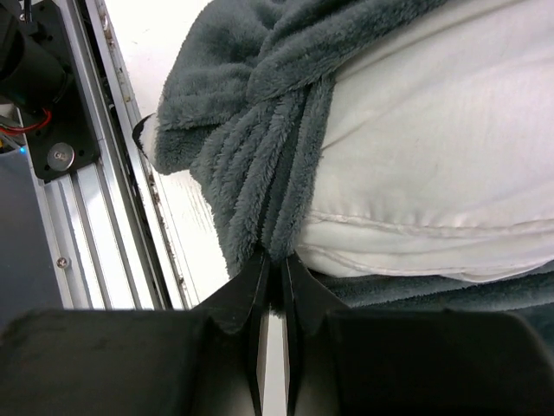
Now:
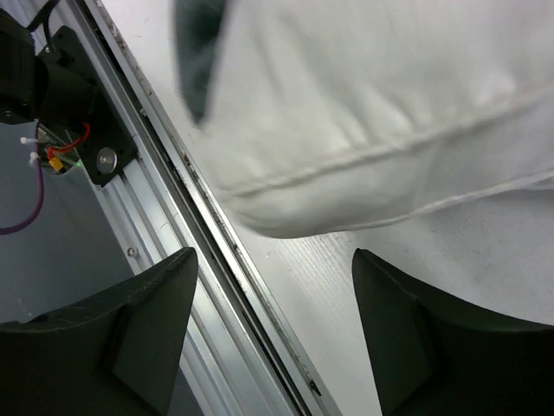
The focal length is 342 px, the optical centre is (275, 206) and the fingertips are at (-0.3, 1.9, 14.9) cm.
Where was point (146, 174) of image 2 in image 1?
[102, 181]
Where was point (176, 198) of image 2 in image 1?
[129, 215]
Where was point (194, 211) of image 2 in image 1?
[145, 235]
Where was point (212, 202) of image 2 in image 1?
[168, 229]
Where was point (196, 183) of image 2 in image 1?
[155, 206]
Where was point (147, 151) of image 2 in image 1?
[110, 158]
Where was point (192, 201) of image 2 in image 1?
[146, 223]
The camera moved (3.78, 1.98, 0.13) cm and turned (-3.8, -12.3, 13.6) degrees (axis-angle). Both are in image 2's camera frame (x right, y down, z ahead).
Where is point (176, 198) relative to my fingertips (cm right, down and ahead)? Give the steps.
Same point in image 1: (129, 215)
Lens distortion: small
With the camera's turn undone = (129, 215) rotated by (3.8, 12.3, -13.6) degrees = (212, 216)
Shift in x = 212 - 176 = 36 px
Pixels from centre = 212 - 275 = -63 px
Depth = (focal length * move right - pixels from centre * move ahead) / shift = (342 * 3.78 - (-63) * 0.13) / 36 = (1292.76 - (-8.19)) / 36 = 1300.95 / 36 = 36.1 cm
Right of the camera = (x - centre x) * depth / focal length = (176 - 275) * 36.1 / 342 = -10.5 cm
Down from the camera = (y - centre y) * depth / focal length = (198 - 206) * 36.1 / 342 = -0.8 cm
From the fingertips = (right, down, depth) - fingertips = (-10.5, -0.8, 36.1) - (-0.3, 1.9, 14.9) = (-10.2, -2.7, 21.2) cm
Between the fingers? no
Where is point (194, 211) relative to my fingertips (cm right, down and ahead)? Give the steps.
Same point in image 1: (145, 235)
Lens distortion: small
With the camera's turn undone = (145, 235) rotated by (3.8, 12.3, -13.6) degrees = (231, 231)
Shift in x = 231 - 194 = 37 px
Pixels from centre = 231 - 275 = -44 px
Depth = (focal length * move right - pixels from centre * move ahead) / shift = (342 * 3.78 - (-44) * 0.13) / 37 = (1292.76 - (-5.72)) / 37 = 1298.48 / 37 = 35.1 cm
Right of the camera = (x - centre x) * depth / focal length = (194 - 275) * 35.1 / 342 = -8.3 cm
Down from the camera = (y - centre y) * depth / focal length = (211 - 206) * 35.1 / 342 = 0.5 cm
From the fingertips = (right, down, depth) - fingertips = (-8.3, 0.5, 35.1) - (-0.3, 1.9, 14.9) = (-8.0, -1.4, 20.2) cm
Between the fingers? no
